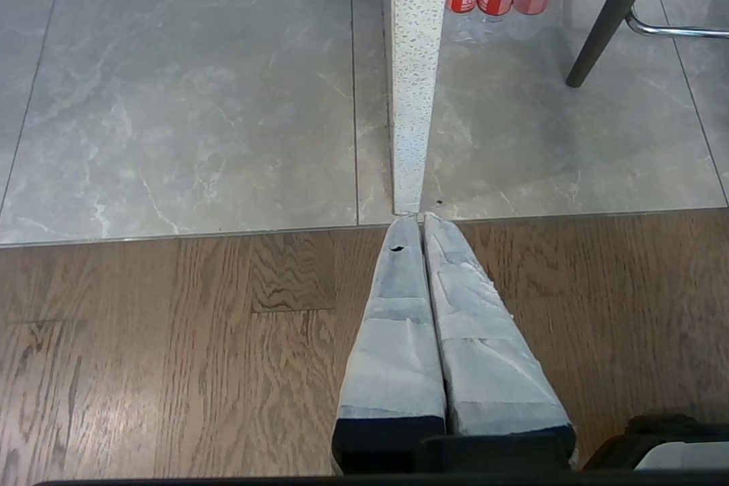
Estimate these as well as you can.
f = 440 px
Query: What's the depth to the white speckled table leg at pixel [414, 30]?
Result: Maybe 0.354 m.
